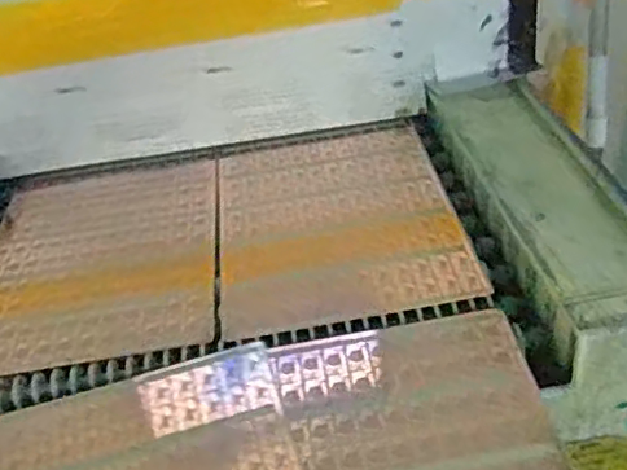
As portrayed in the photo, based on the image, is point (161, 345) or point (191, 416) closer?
point (191, 416)

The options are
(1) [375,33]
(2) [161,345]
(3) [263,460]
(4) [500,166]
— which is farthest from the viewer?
(1) [375,33]

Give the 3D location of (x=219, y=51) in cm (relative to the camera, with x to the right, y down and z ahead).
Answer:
(-14.1, -27.7, 111.3)

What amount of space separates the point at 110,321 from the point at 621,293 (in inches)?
22.10

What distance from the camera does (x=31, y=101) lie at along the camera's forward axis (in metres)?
1.105

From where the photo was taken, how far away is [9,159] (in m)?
1.138

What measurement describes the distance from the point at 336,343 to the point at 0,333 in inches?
15.35

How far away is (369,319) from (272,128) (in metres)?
0.466

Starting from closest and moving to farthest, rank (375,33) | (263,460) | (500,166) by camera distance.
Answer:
1. (263,460)
2. (500,166)
3. (375,33)

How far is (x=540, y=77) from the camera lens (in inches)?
47.54

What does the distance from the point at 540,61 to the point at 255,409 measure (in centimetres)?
77.5

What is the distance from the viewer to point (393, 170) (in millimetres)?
1062

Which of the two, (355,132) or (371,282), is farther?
(355,132)

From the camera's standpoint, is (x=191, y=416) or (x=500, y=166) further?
(x=500, y=166)

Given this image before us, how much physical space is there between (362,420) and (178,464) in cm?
17.9

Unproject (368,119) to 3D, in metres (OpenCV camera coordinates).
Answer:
(0.088, -0.184, 1.167)

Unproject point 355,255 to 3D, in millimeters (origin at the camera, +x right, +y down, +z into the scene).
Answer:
(52, 26, 902)

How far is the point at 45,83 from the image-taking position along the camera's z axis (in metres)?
1.096

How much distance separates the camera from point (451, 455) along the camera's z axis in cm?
66.6

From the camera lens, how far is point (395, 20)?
109.8 cm

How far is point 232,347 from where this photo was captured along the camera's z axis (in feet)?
2.634

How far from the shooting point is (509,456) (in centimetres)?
65.4

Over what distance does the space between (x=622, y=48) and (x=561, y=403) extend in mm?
681
